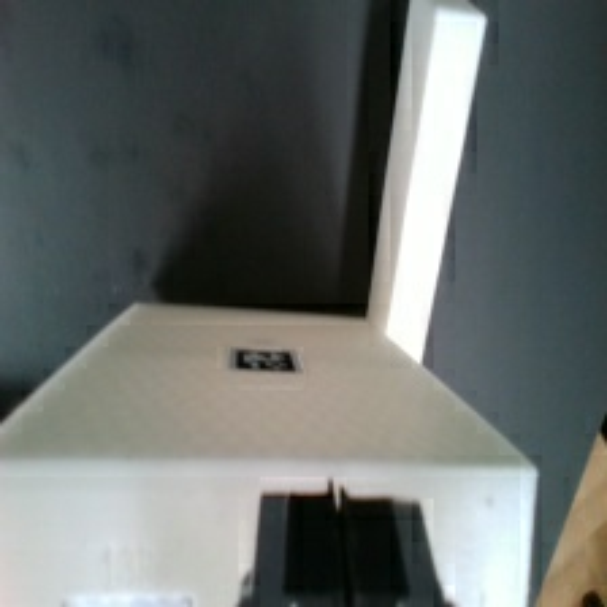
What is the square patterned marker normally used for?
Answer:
Helping cameras identify or locate things
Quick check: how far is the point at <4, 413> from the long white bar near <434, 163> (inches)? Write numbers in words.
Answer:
nine inches
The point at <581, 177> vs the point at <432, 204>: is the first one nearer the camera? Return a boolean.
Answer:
false
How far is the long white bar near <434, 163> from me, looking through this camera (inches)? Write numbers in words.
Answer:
seven inches
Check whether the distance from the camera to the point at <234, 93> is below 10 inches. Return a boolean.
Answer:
true
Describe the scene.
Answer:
A pale, box-like object with a small black-and-white tag on it sits on a dark grey surface, with a long white bar extending from its far side. Black gripper fingers are visible at the bottom. A bit of wood-coloured surface shows at the lower right.
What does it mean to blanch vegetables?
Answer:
Boil briefly, then cool in ice water
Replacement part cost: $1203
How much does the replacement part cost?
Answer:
$1203
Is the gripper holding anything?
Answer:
No, the gripper doesn't appear to be holding anything.
